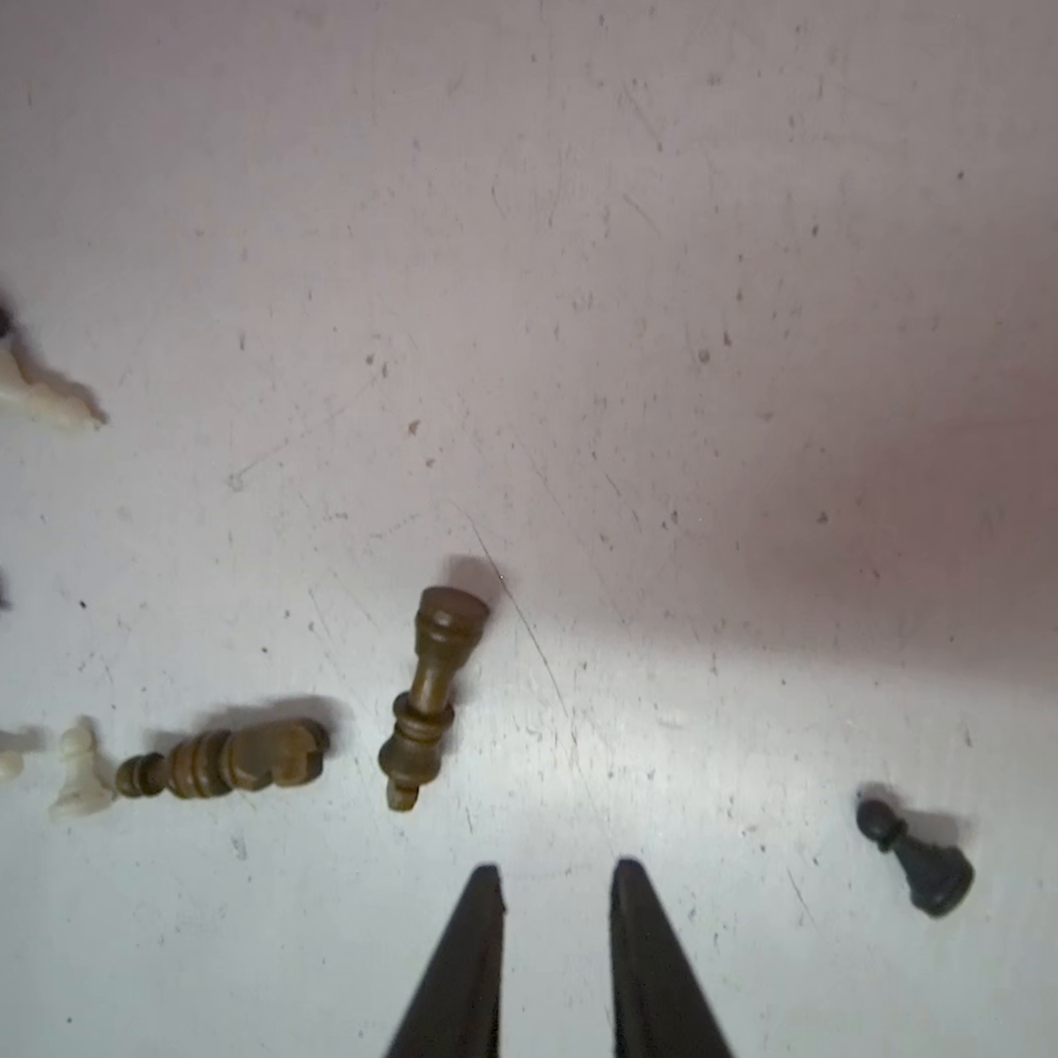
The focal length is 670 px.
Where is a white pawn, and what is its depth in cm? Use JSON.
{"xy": [86, 797], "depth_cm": 19.8}
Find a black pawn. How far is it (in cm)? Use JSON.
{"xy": [937, 868], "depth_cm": 15.3}
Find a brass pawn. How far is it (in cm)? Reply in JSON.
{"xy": [265, 756], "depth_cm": 17.9}
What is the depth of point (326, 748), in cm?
18.6
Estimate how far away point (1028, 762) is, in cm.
15.5
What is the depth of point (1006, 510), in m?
0.151
